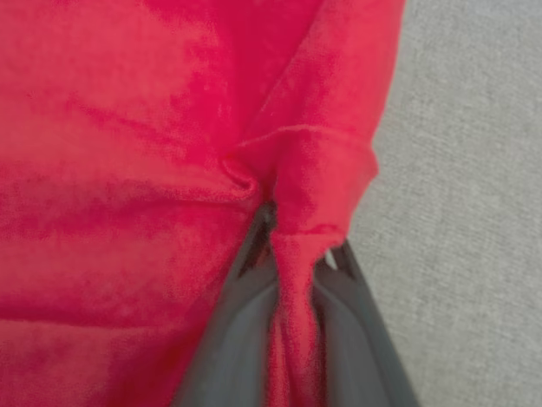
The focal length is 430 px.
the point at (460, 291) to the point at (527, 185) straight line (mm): 61
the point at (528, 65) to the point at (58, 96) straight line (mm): 204
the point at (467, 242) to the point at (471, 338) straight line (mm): 36
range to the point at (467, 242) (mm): 163
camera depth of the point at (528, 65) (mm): 196
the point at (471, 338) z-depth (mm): 156
